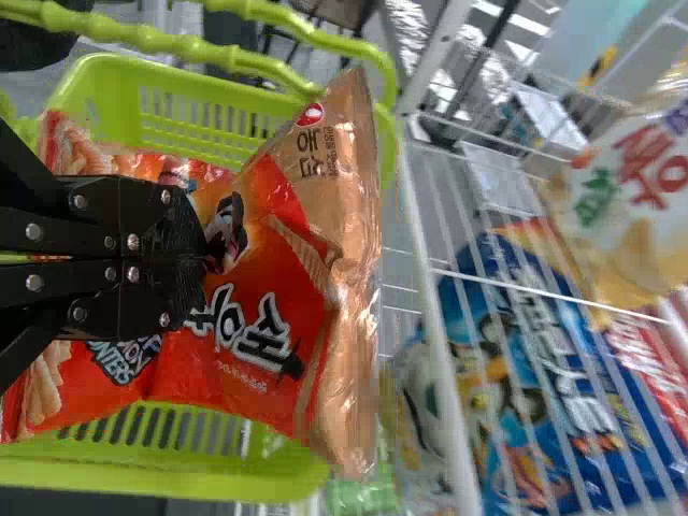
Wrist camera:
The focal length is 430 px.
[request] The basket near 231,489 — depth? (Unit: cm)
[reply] In camera coordinates, the basket near 231,489 has a depth of 23.0 cm.
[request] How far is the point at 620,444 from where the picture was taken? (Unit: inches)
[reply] Relative to the camera, the point at 620,444 sits at a depth of 12.8 in.
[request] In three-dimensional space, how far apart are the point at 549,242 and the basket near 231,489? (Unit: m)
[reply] The distance of the point at 549,242 from the basket near 231,489 is about 0.360 m.
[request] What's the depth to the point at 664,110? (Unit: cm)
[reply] The point at 664,110 has a depth from the camera of 33.6 cm.
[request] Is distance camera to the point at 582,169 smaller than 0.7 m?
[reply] Yep.
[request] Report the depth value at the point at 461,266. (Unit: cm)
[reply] From the viewpoint of this photo, the point at 461,266 is 45.9 cm away.
